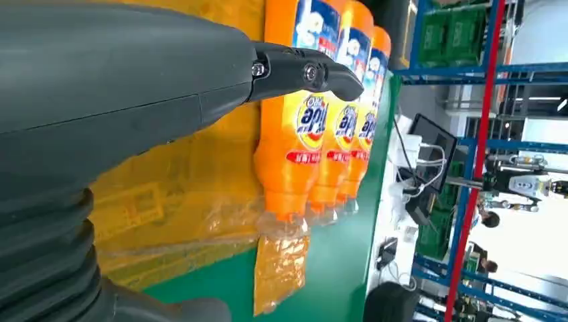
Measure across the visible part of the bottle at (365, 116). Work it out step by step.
Actual span ≈ 26.3 cm
Edges: (346, 213), (384, 30)
Span in pixels = √((384 - 346)² + (213 - 30)²) = 187 px
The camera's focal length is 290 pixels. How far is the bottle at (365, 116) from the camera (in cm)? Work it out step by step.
Depth = focal length · actual span / span in pixels = 290 · 26.3 / 187 = 40.8 cm
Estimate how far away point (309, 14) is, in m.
0.284
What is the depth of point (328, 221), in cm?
38.4
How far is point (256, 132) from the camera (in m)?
0.330
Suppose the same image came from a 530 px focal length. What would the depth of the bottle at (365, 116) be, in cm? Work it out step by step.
Depth = focal length · actual span / span in pixels = 530 · 26.3 / 187 = 74.5 cm
